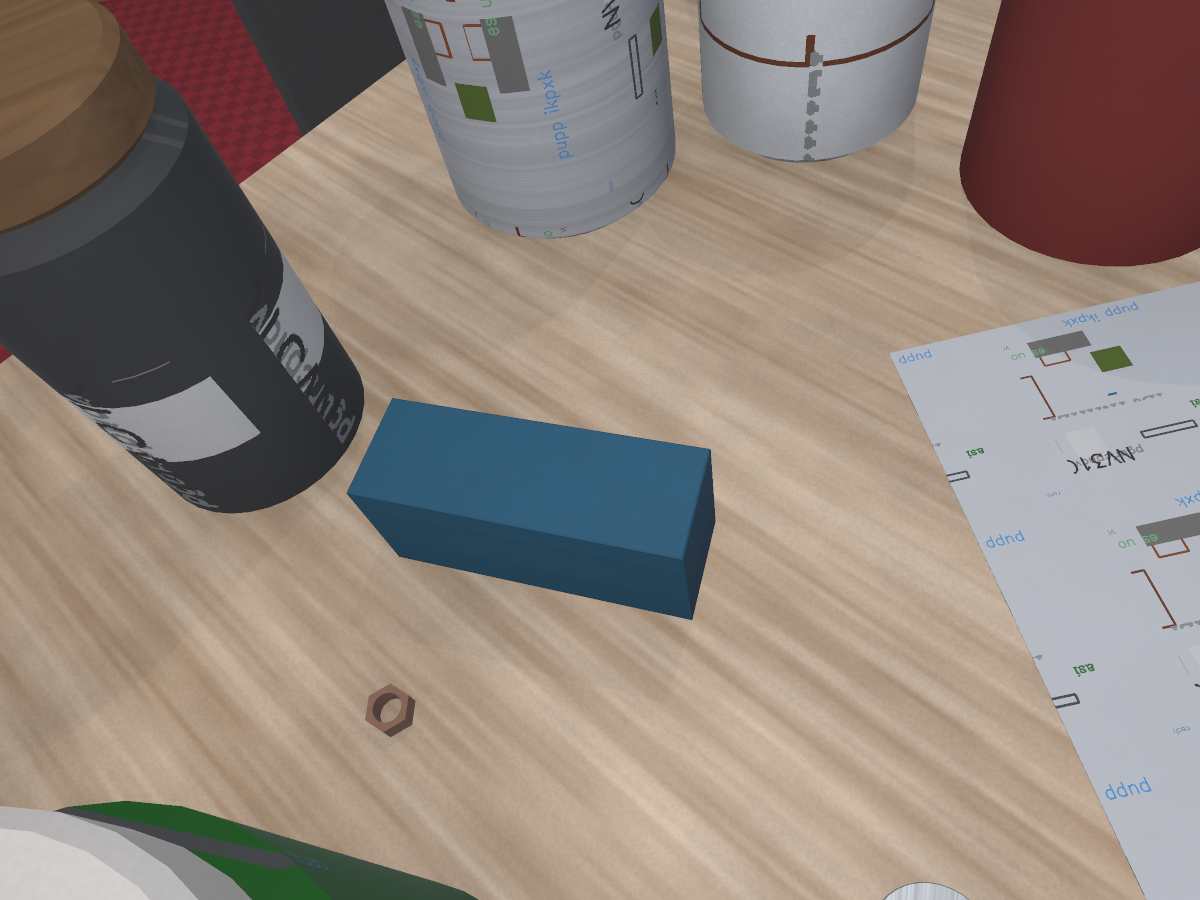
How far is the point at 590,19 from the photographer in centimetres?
21.0

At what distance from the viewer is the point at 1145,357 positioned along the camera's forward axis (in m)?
0.217

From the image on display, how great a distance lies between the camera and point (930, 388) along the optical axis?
8.74 inches

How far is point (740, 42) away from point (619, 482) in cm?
14.4

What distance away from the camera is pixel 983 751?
174 millimetres

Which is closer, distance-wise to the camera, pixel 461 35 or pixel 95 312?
pixel 95 312

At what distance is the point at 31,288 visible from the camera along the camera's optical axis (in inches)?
6.04

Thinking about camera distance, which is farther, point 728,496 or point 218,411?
point 728,496

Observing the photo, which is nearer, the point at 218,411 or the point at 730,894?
the point at 730,894

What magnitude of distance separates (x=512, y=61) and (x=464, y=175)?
0.050m

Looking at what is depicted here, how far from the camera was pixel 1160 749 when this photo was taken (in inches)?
6.68

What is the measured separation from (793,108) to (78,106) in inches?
7.38

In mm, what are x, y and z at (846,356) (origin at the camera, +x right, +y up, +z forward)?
(68, 26, 232)

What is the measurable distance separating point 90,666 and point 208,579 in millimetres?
35

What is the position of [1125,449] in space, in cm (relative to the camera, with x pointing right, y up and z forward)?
(12.8, 0.0, 20.5)

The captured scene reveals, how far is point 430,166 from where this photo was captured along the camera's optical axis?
301 millimetres

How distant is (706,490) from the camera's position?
0.610 ft

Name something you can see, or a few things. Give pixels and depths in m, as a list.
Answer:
- nut (379, 703): 0.196 m
